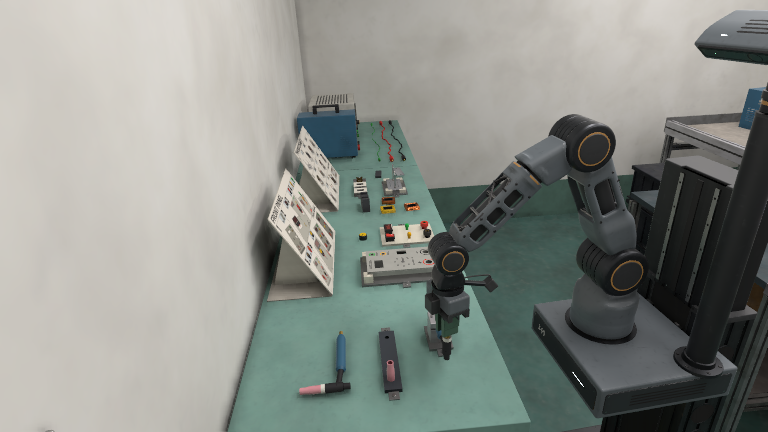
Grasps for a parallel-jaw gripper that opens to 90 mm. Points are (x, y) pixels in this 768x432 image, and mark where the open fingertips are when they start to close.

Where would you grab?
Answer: [[377, 361], [401, 359]]

